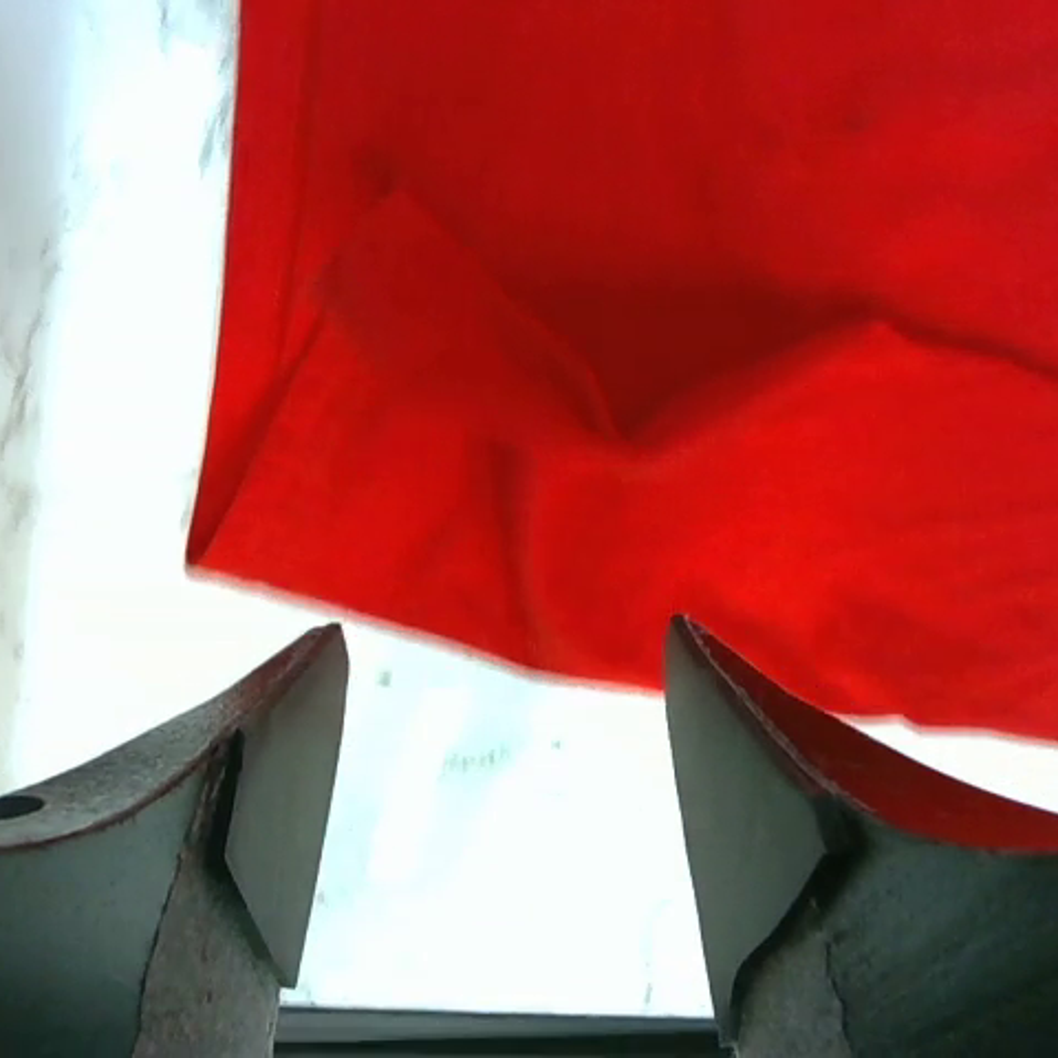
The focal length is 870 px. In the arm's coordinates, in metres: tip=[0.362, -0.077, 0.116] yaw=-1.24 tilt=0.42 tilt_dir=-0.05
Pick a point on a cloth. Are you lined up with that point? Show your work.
Cloth: pixel (770, 320)
Going straight down, the gripper lands at: (444, 430)
Error right in the picture ≈ 0.089 m
Error up in the picture ≈ 0.026 m
Picture right, in the arm's axes = (cos(yaw), sin(yaw)) = (cos(-1.24), sin(-1.24)) = (0.325, -0.946)
Picture up, in the arm's axes = (-sin(yaw), cos(yaw)) = (0.946, 0.325)
Move = error right * picture right + error up * picture up = 0.089 * (0.325, -0.946) + 0.026 * (0.946, 0.325) = (0.054, -0.076) m
New position = tip + move = (0.362, -0.077) + (0.054, -0.076) = (0.416, -0.153) m
Length of the move = sqrt(0.054^2 + (-0.076)^2) = 0.093 m
Lined up (within 0.02 m)? 0.093 >= 0.02, so no
